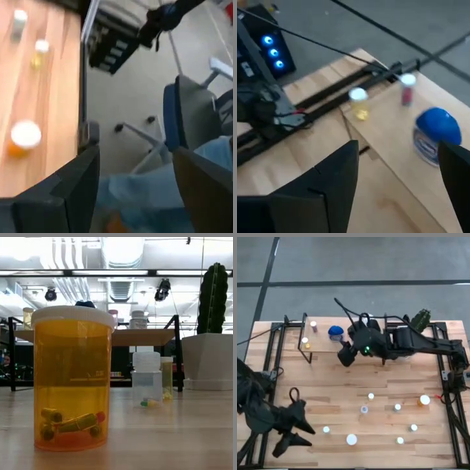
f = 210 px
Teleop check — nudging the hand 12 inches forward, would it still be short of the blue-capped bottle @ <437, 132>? No.
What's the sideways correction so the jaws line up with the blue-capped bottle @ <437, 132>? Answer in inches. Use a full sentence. With respect to the gripper tips, the lateral displacement of the blue-capped bottle @ <437, 132> is 2.3 inches right.
